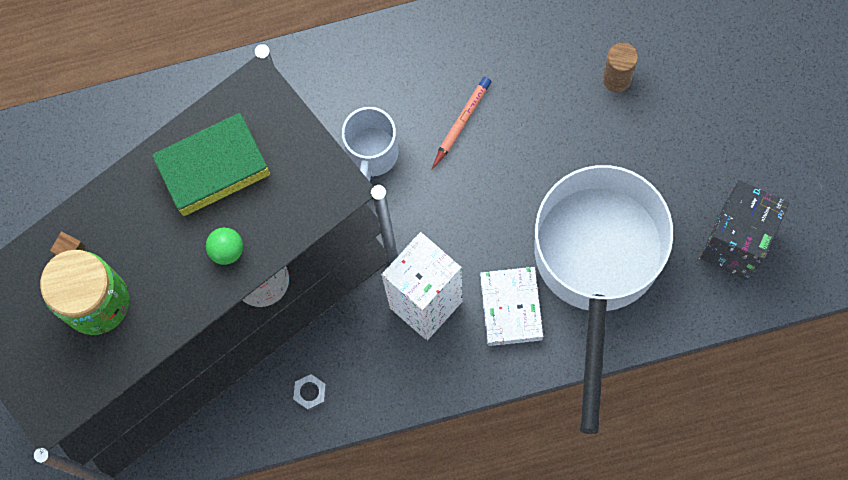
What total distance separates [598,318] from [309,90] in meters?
0.50

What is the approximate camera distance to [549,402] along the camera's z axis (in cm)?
296.7

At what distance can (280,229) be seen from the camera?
180.3 centimetres

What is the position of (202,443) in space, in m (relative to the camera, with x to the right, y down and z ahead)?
(-0.280, 0.257, 2.093)

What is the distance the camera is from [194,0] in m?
3.16

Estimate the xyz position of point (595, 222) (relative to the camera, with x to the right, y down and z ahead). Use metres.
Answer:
(0.222, -0.023, 2.139)

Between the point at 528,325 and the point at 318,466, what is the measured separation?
96.9 centimetres

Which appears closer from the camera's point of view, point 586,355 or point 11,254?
point 11,254

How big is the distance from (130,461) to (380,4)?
1319 millimetres

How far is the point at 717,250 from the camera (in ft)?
6.74

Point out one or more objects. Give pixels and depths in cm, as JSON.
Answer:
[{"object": "nut", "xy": [304, 383], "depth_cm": 208.6}]

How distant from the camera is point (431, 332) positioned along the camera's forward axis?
6.867ft

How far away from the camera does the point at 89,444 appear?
1.92 m

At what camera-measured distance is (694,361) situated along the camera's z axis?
2976 mm

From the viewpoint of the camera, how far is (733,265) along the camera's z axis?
208.4cm

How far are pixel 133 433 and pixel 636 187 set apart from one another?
0.71 metres

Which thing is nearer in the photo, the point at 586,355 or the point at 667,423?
the point at 586,355

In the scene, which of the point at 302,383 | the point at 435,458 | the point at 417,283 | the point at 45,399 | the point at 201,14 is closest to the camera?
the point at 45,399
